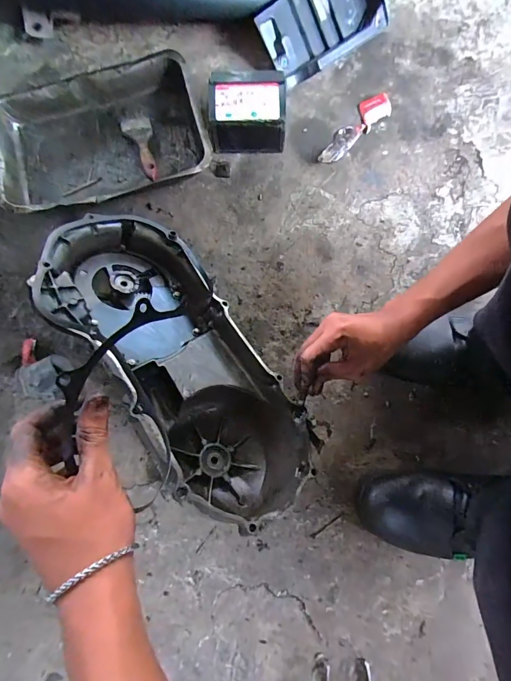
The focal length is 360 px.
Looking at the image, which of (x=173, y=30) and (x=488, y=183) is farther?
(x=173, y=30)

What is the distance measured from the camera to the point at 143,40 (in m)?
0.606

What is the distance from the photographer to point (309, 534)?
0.469 metres

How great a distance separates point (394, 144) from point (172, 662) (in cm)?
78.5

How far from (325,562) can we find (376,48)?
0.786 m

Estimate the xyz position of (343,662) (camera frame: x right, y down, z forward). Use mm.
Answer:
(110, 399, 439)

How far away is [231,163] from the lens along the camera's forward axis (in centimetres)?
56.5

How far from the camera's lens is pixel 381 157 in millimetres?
564

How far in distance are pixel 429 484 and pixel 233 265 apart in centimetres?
39.4

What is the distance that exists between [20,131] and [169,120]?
0.234 meters

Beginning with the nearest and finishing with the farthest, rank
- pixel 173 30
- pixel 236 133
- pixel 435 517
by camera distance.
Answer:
1. pixel 435 517
2. pixel 236 133
3. pixel 173 30

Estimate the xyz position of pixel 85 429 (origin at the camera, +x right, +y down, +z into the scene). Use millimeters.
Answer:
(-116, 62, 250)

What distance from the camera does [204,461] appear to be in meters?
0.455

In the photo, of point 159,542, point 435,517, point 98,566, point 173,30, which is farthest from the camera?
point 173,30

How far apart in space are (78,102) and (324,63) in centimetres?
39.6

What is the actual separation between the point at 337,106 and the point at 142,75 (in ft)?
1.004

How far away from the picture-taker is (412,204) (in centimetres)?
54.7

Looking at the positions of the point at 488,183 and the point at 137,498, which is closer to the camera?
the point at 137,498

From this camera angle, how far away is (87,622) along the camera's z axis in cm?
19.5

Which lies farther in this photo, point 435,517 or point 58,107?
point 58,107

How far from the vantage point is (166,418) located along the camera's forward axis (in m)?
0.456

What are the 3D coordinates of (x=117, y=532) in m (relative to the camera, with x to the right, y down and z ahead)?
(-0.086, 0.121, 0.226)

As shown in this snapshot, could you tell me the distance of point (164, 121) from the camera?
0.579 meters
